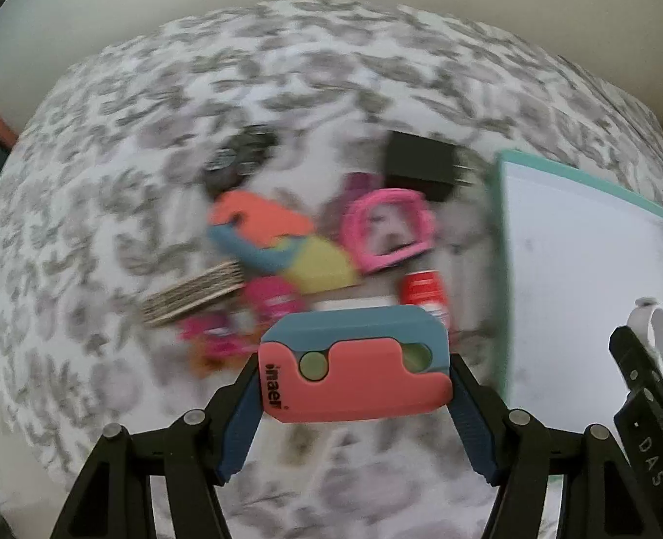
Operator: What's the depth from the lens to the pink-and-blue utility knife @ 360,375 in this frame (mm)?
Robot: 97
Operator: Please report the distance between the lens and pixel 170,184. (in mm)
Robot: 227
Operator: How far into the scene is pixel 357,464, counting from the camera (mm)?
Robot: 161
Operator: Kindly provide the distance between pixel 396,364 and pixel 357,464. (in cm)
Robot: 11.2
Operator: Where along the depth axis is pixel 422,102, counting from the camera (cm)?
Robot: 23.0
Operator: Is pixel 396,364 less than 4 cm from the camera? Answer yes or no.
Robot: No.
